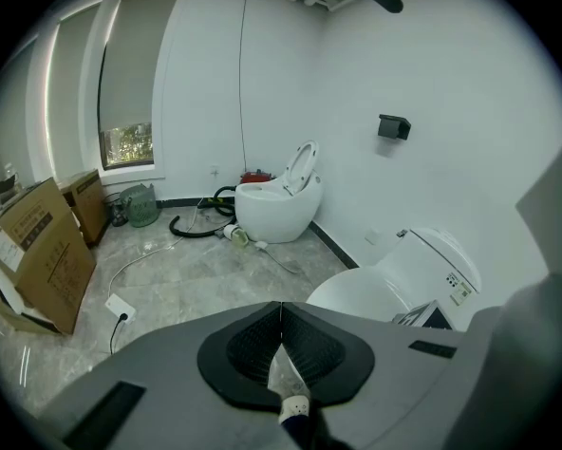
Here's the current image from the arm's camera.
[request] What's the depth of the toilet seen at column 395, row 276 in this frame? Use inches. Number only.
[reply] 19.0
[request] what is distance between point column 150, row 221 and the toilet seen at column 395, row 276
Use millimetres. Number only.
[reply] 1827
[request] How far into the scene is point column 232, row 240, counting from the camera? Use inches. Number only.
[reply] 42.3
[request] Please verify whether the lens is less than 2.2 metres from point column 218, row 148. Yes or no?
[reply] yes
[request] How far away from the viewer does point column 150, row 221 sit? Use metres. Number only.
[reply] 1.072
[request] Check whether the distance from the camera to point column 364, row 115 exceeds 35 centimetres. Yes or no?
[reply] yes
